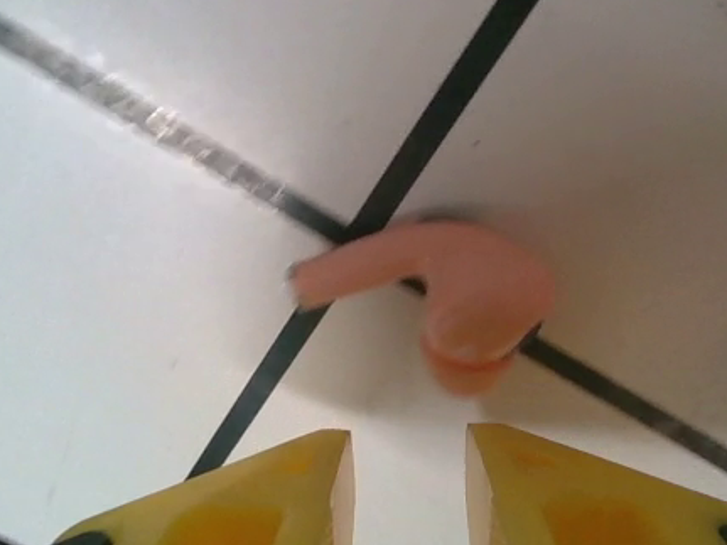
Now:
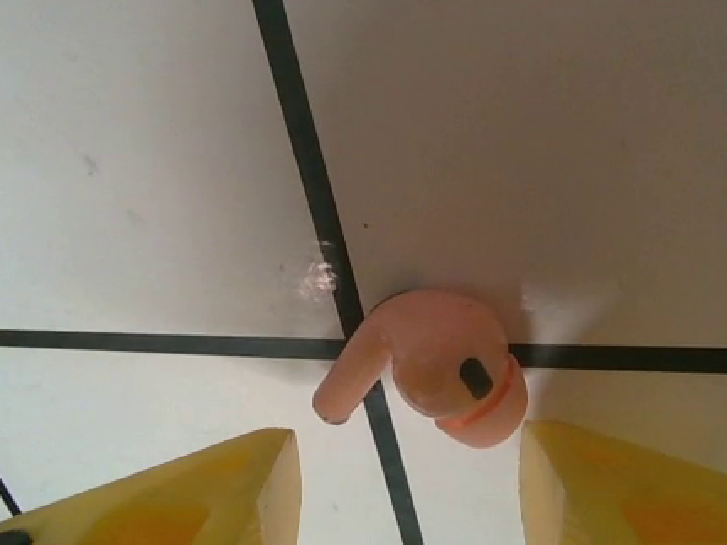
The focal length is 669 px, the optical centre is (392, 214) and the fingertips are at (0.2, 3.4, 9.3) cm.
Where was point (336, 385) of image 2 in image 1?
[328, 274]
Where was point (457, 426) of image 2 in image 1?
[449, 369]
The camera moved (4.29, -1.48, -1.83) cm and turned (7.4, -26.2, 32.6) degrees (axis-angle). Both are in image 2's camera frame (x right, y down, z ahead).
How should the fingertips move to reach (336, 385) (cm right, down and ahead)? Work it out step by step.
In image 1: (328, 274)
Lens distortion: small
Corrected for the turn = (328, 274) rotated by (-7.4, 26.2, -32.6) degrees = (705, 303)
Parallax in x = 705 − 336 = 369 px
Pixels from centre = 705 − 392 = 313 px
Depth = (focal length × move right − pixels from centre × move ahead) ÷ parallax = (669 × 4.29 − 313 × (-1.83)) ÷ 369 = (2870.01 − (-572.79)) ÷ 369 = 3442.8 ÷ 369 = 9.3 cm
Right of the camera = (x − centre x) × depth ÷ focal length = (336 − 392) × 9.3 ÷ 669 = -0.8 cm
Down from the camera = (y − centre y) × depth ÷ focal length = (385 − 214) × 9.3 ÷ 669 = 2.4 cm
From the fingertips = (right, down, depth) − fingertips = (-0.8, 2.4, 9.3) − (0.2, 3.4, 9.3) = (-1.0, -1.0, 0.0) cm
Between the fingers? yes
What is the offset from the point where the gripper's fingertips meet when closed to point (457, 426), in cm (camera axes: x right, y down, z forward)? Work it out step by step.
In image 1: (449, 369)
Lens distortion: small
Corrected for the turn = (449, 369) rotated by (-7.4, 26.2, -32.6) degrees = (915, 331)
Parallax in x = 915 − 457 = 458 px
Pixels from centre = 915 − 392 = 523 px
Depth = (focal length × move right − pixels from centre × move ahead) ÷ parallax = (669 × 4.29 − 523 × (-1.83)) ÷ 458 = (2870.01 − (-957.09)) ÷ 458 = 3827.1 ÷ 458 = 8.4 cm
Right of the camera = (x − centre x) × depth ÷ focal length = (457 − 392) × 8.4 ÷ 669 = 0.8 cm
Down from the camera = (y − centre y) × depth ÷ focal length = (426 − 214) × 8.4 ÷ 669 = 2.7 cm
From the fingertips = (right, down, depth) − fingertips = (0.8, 2.7, 8.4) − (0.2, 3.4, 9.3) = (0.6, -0.7, -0.9) cm
Between the fingers? maybe
